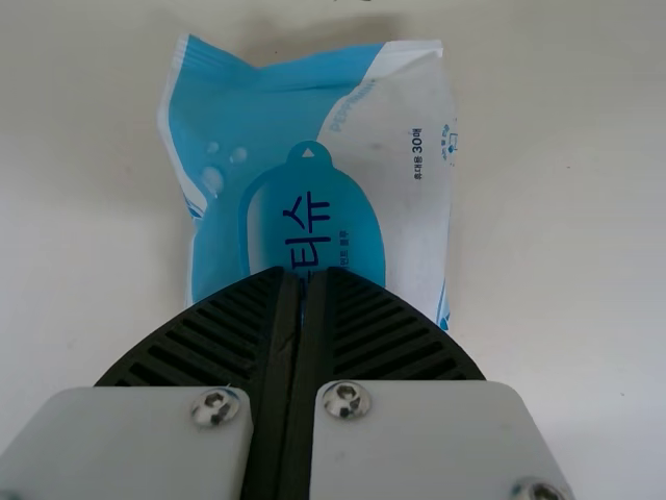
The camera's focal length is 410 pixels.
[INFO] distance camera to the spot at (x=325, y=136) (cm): 12.0
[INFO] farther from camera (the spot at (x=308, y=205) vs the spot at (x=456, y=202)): spot at (x=456, y=202)
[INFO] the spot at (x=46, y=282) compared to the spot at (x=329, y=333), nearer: spot at (x=329, y=333)
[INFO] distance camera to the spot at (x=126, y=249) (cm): 16.1
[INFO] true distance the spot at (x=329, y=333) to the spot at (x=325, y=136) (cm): 5.9
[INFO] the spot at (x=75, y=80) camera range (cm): 14.6
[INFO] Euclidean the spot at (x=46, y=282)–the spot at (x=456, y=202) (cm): 16.8
